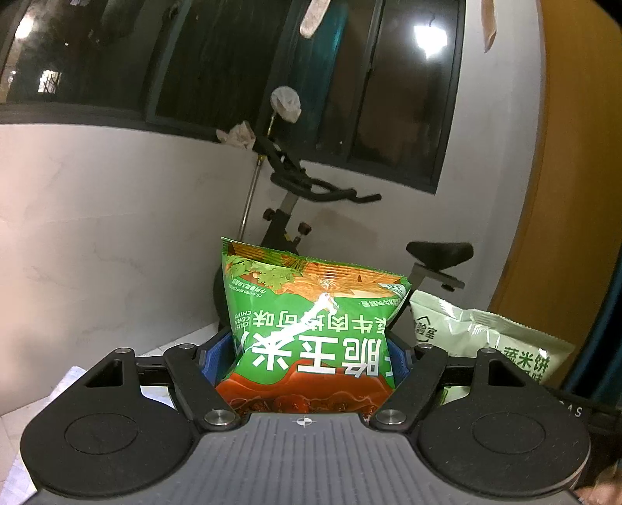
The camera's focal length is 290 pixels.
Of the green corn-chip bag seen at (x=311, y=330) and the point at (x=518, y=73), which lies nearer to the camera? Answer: Of the green corn-chip bag seen at (x=311, y=330) and the point at (x=518, y=73), nearest the camera position is the green corn-chip bag seen at (x=311, y=330).
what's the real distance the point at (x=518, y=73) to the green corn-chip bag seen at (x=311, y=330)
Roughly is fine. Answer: Straight-line distance, the point at (x=518, y=73) to the green corn-chip bag seen at (x=311, y=330): 143 cm.
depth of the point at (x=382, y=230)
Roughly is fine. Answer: The point at (x=382, y=230) is at a depth of 126 cm.
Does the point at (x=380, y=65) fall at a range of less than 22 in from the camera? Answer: Nope.
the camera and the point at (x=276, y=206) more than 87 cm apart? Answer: Yep.
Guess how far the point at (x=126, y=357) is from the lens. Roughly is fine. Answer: The point at (x=126, y=357) sits 8 cm from the camera.
